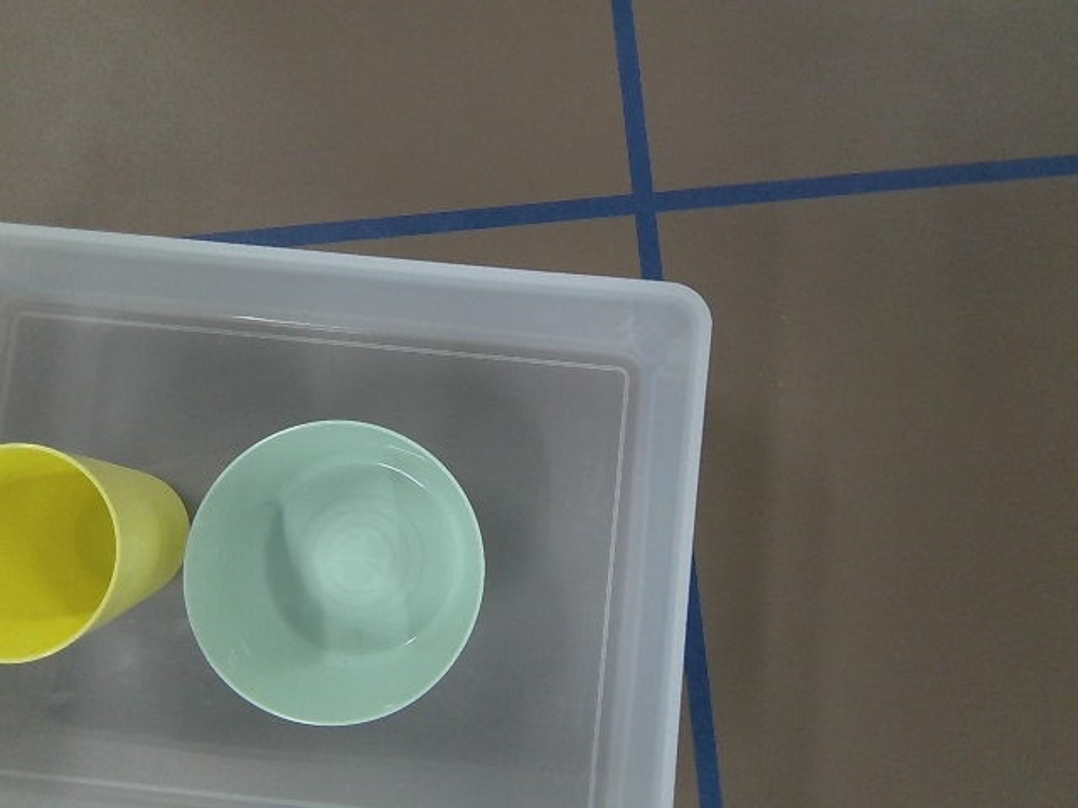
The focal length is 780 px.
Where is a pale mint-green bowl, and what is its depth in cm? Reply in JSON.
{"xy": [336, 574], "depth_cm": 35.8}
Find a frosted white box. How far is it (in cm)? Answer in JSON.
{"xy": [674, 505], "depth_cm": 27.3}
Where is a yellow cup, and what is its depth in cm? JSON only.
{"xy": [66, 547], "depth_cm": 34.2}
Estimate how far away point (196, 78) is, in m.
0.379
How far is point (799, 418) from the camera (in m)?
0.363
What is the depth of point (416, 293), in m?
0.295
